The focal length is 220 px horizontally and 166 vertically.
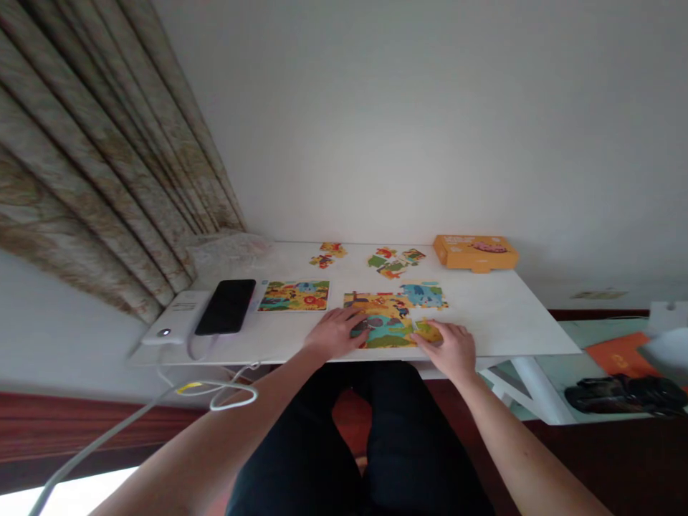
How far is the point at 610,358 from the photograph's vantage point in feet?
1.899

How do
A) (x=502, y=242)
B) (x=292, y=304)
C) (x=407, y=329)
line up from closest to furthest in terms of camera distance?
(x=407, y=329) < (x=292, y=304) < (x=502, y=242)

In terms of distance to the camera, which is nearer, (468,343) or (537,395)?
(468,343)

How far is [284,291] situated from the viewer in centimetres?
58.6

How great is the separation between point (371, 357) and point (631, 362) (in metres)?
0.815

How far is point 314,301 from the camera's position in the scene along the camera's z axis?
55.7 cm

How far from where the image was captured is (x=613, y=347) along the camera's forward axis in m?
0.622

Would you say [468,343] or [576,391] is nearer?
[468,343]

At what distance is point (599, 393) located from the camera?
20.57 inches

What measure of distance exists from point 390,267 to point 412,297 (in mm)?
140

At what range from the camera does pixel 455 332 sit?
0.424 m

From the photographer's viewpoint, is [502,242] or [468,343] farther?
[502,242]

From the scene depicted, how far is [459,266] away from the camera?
24.60 inches

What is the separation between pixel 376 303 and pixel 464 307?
21.9 cm

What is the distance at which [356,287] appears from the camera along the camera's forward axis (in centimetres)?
58.8

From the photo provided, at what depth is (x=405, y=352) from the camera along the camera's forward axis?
1.440ft

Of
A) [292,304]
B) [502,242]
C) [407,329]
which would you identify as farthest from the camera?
[502,242]

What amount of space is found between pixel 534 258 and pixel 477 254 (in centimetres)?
62.7

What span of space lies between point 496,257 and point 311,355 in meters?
0.610

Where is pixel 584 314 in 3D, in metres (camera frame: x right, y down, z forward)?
(1.469, 0.457, 1.166)

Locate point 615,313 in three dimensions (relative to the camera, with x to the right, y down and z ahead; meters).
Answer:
(1.649, 0.449, 1.137)

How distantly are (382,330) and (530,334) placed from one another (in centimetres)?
33.1

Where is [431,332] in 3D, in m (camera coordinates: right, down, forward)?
(0.195, 0.217, 0.466)
